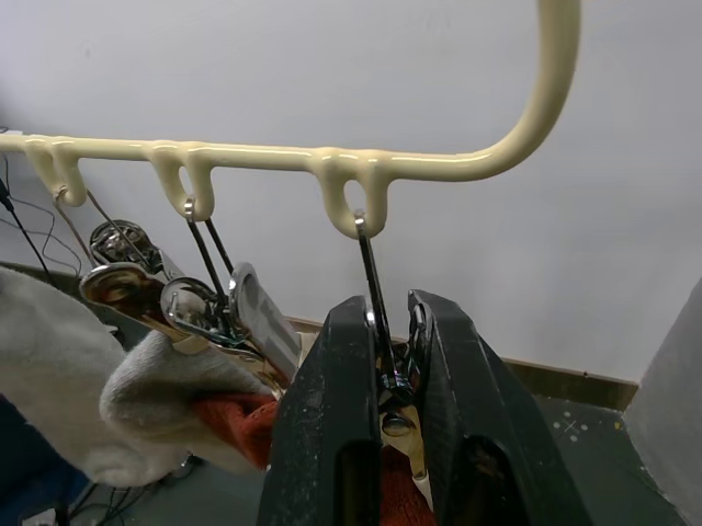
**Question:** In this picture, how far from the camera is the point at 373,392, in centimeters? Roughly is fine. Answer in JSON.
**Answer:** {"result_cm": 7}

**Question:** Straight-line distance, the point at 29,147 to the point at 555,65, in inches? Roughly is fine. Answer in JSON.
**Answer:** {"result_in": 7}

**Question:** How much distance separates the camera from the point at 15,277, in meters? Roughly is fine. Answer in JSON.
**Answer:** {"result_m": 0.17}

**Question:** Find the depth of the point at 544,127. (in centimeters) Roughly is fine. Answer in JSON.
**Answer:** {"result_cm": 9}

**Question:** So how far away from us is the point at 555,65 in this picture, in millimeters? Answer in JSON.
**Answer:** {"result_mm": 81}

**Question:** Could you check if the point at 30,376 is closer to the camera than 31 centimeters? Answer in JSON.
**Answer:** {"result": true}

